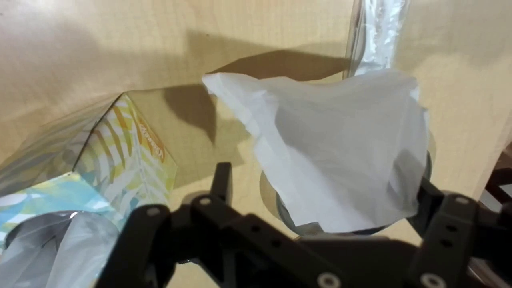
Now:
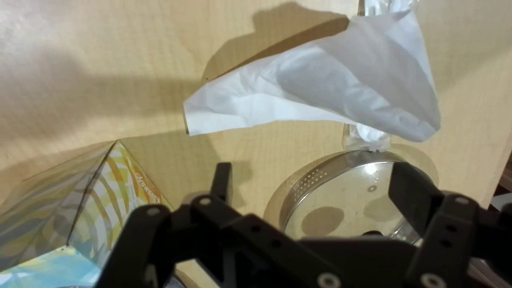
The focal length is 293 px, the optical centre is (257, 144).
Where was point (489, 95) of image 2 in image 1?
[493, 64]
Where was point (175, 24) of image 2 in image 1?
out of view
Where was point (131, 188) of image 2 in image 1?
[134, 135]
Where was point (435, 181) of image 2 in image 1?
[432, 153]
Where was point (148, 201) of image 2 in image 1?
[150, 151]
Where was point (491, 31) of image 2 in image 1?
out of view
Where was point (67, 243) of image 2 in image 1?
[73, 169]
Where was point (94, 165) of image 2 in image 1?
[101, 111]
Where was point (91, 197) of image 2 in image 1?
[96, 136]
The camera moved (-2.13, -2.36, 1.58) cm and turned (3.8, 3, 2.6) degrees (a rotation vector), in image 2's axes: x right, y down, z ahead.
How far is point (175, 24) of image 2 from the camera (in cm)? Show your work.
Same point in image 1: out of view, so can't triangulate
Depth ≈ 24.4 cm
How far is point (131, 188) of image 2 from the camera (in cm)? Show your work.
Same point in image 1: (134, 135)
Lens distortion: small
Corrected for the turn = (134, 135) rotated by (-3.8, -3, -2.6) degrees = (116, 161)
Disparity in y = 161 - 188 = -27 px
Pixels from centre = 161 - 144 = 17 px
Depth = (focal length × move down - pixels from centre × move ahead) / disparity = (293 × (-2.36) - 17 × 1.58) / (-27) = (-691.48 - 26.86) / (-27) = -718.34 / (-27) = 26.6 cm
